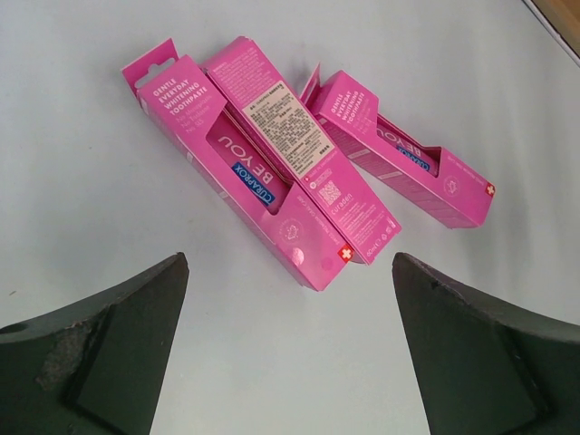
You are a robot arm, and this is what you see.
Q1. how long is the thing, the pink toothpaste carton at 266,108
A rough figure will do. Reply in plain English.
A1. The physical length of the pink toothpaste carton at 266,108 comes to roughly 6 inches.

Q2. Determine whether the pink toothpaste carton at 266,108 is wider than 3.4 inches. Write 1 for yes and 0 for no.
A2. 0

Q3. Tell me how far into the scene the pink toothpaste carton at 266,108 sits, measured from the camera. A rough figure will do. Reply in plain English.
A3. The pink toothpaste carton at 266,108 sits 8 inches from the camera.

